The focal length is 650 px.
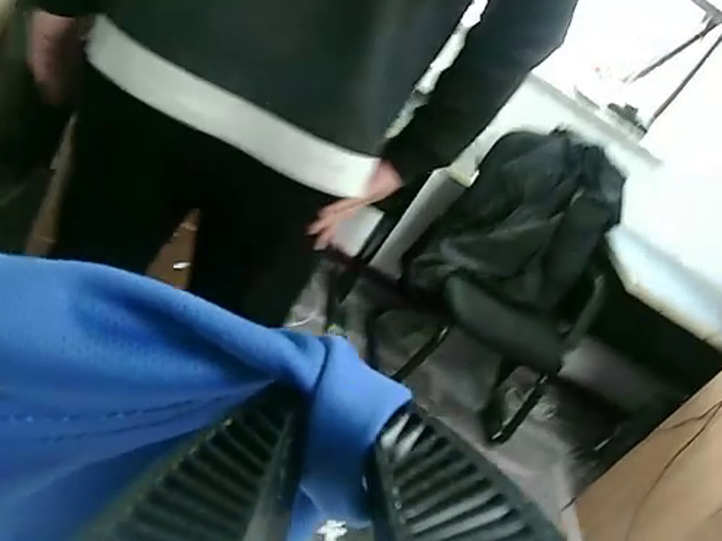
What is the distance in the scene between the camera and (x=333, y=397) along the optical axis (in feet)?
0.39

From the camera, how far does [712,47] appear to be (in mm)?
2382

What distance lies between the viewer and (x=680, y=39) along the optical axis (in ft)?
8.03

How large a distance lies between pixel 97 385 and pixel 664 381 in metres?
2.44

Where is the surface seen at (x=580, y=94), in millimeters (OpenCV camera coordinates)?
(876, -700, 2613)

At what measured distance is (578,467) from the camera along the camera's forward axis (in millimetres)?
2267

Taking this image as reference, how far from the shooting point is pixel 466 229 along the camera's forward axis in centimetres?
197.5

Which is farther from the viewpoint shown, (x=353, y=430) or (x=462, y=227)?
(x=462, y=227)

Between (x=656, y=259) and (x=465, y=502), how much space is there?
105.65 inches

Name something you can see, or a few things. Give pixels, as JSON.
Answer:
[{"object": "blue shirt", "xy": [57, 378]}]

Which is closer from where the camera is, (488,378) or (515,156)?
(515,156)

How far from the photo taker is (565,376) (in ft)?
7.74

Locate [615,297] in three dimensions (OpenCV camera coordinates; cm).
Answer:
(86.1, 9.1, 219.1)

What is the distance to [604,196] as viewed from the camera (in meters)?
1.89

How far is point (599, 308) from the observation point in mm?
2112

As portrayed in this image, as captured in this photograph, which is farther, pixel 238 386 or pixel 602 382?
pixel 602 382

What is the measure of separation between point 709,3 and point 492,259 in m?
1.33

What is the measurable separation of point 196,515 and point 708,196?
2840 mm
